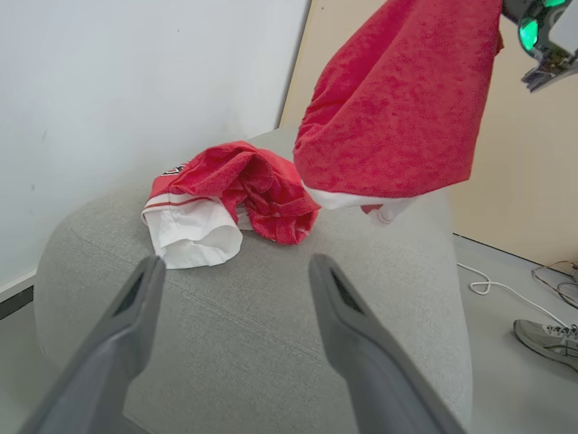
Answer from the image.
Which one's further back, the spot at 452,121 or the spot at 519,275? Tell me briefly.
the spot at 519,275
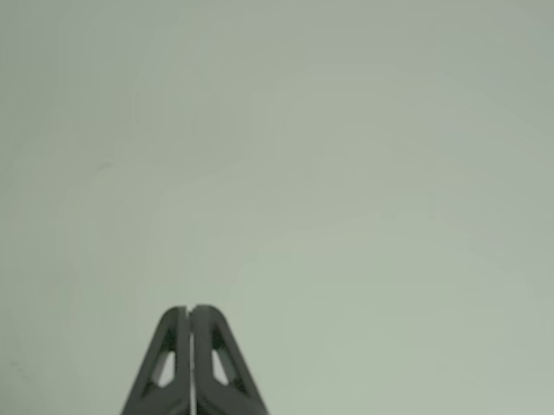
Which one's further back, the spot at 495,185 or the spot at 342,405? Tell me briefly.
the spot at 342,405
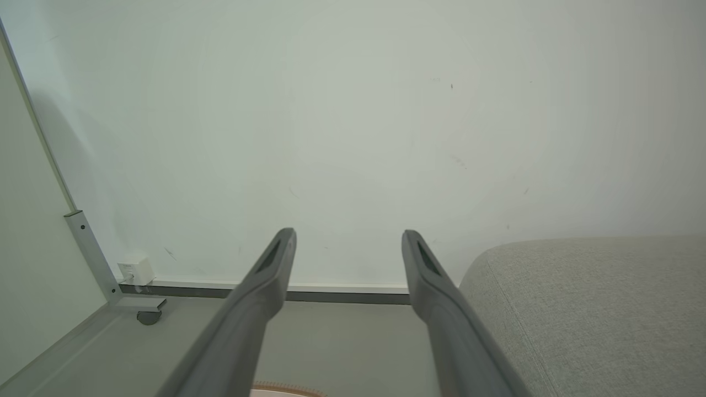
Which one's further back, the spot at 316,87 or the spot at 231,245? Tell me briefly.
the spot at 231,245
